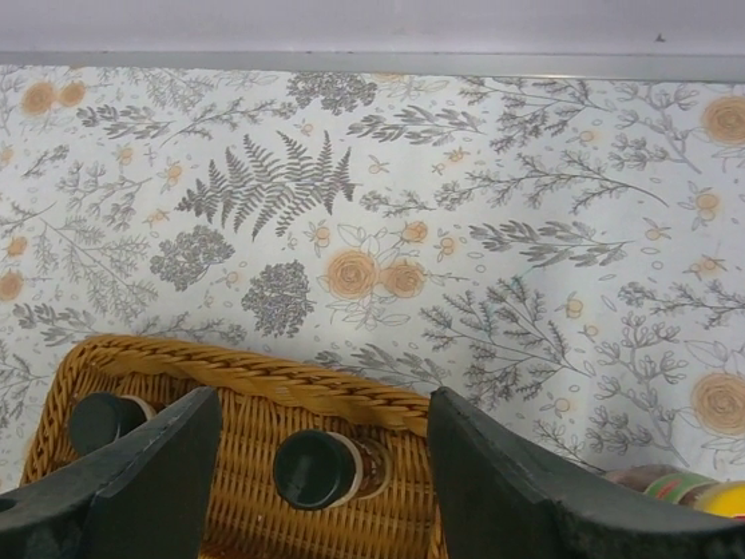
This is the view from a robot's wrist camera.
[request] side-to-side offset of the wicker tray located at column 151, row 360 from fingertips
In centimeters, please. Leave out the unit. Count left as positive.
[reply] +11.9
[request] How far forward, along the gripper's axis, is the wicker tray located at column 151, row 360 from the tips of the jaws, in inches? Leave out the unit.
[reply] 6.3
